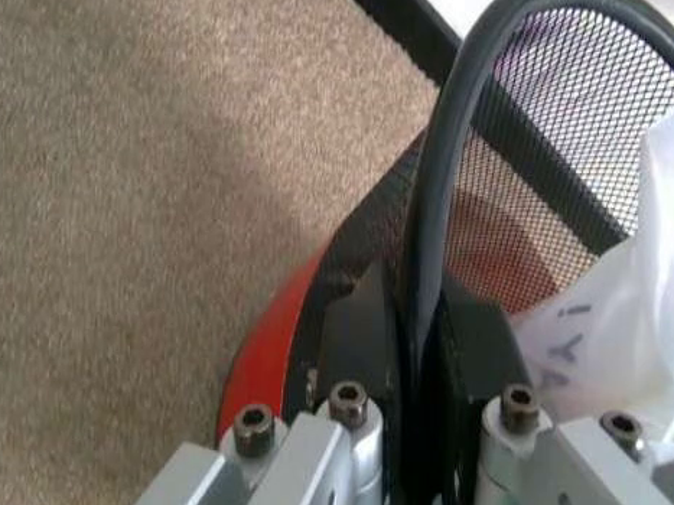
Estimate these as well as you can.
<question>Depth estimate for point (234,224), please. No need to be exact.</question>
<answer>Somewhere near 37 centimeters.</answer>
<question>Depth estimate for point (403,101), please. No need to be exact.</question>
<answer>Somewhere near 47 centimeters.</answer>
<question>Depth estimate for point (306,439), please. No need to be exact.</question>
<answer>Somewhere near 8 centimeters.</answer>
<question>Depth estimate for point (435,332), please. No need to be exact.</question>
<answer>Somewhere near 11 centimeters.</answer>
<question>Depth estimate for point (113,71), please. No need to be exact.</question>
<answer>Somewhere near 34 centimeters.</answer>
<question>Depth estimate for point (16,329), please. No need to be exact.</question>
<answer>Somewhere near 29 centimeters.</answer>
